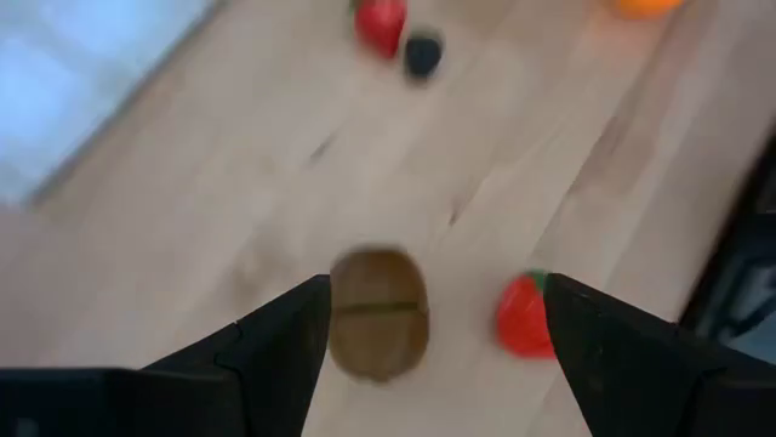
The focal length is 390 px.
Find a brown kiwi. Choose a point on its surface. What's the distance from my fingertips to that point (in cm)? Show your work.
Where the fingertips would meet: pixel (428, 291), depth ≈ 11.0 cm
Brown kiwi: pixel (378, 331), depth ≈ 17.8 cm
Forward = object depth − fingertip depth = 17.8 − 11.0 = 6.8 cm
Right of the fingertips ≈ -1.6 cm
Down from the fingertips ≈ 3.1 cm
Straight-line distance = √(forward² + right² + down²) = √(6.8² + (-1.6)² + 3.1²) = 7.6 cm
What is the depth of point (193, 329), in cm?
21.1
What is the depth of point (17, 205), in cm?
21.4
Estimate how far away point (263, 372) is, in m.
0.065
